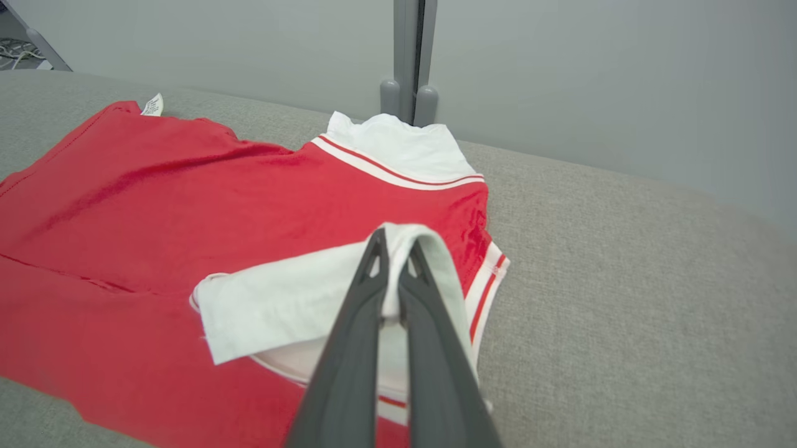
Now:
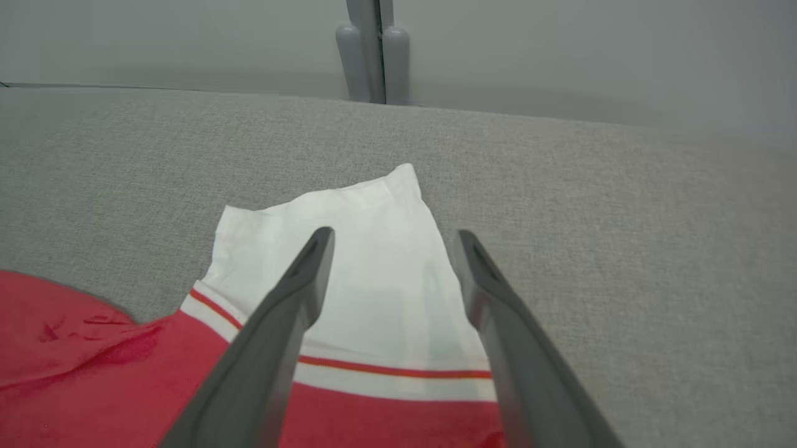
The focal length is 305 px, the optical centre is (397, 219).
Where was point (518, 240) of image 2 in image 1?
[510, 224]
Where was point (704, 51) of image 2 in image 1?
[677, 132]
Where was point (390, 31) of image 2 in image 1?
[423, 89]
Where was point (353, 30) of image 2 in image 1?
[395, 84]
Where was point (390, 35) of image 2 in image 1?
[423, 92]
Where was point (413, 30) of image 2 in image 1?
[442, 89]
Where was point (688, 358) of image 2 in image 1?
[634, 320]
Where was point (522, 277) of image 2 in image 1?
[511, 247]
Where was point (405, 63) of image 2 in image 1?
[432, 116]
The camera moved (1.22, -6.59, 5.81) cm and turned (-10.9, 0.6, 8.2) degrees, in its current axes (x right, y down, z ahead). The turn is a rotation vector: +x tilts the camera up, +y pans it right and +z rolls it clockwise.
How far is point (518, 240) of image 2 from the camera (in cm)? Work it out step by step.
In image 1: (510, 224)
Lens distortion: small
Corrected for the turn = (510, 224) rotated by (10.9, -0.6, -8.2) degrees = (504, 149)
Shift in y = 149 − 240 = -91 px
Pixels from centre = 149 − 219 = -70 px
Depth = (focal length × move down − pixels from centre × move ahead) / shift = (305 × (-6.59) − (-70) × 5.81) / (-91) = (-2009.95 − (-406.7)) / (-91) = -1603.25 / (-91) = 17.6 cm
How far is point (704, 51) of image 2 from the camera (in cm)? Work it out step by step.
In image 1: (677, 132)
Lens distortion: too large to triangulate
Depth ≈ 36.5 cm
